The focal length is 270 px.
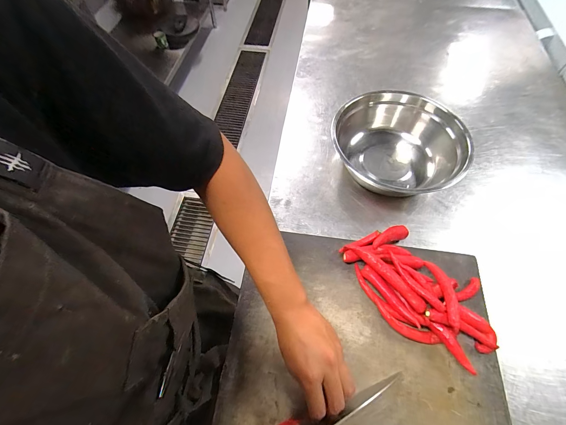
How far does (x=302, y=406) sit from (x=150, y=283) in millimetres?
258

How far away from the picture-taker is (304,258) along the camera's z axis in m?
0.448

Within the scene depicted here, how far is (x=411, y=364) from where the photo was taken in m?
0.375

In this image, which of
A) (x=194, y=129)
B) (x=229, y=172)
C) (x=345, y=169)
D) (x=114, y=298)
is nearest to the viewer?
(x=114, y=298)

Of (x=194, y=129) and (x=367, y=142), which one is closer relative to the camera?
(x=194, y=129)

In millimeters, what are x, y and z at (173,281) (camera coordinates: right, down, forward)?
(-118, 75, 291)

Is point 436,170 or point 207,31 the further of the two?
point 207,31

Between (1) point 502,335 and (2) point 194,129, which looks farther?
(1) point 502,335

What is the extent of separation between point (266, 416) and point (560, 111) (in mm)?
932

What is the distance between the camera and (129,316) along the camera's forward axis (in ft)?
0.628

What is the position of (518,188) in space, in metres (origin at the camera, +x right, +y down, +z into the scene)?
(0.472, -0.049, 0.541)

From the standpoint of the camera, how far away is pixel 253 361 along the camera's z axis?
14.94 inches

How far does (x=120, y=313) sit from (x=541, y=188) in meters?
0.737

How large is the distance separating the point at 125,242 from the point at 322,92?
1.974 feet

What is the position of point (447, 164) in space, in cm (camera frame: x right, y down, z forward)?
(29.3, -8.5, 47.9)

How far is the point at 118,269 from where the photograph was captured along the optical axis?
0.193 m

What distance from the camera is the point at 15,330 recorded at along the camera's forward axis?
119 millimetres

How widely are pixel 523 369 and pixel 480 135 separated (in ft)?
1.529

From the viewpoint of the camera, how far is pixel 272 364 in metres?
0.378

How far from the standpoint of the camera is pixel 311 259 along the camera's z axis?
448 millimetres

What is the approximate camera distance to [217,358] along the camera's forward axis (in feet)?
1.278

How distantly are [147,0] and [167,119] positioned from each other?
242.6cm

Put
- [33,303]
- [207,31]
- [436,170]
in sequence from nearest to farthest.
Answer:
[33,303]
[436,170]
[207,31]
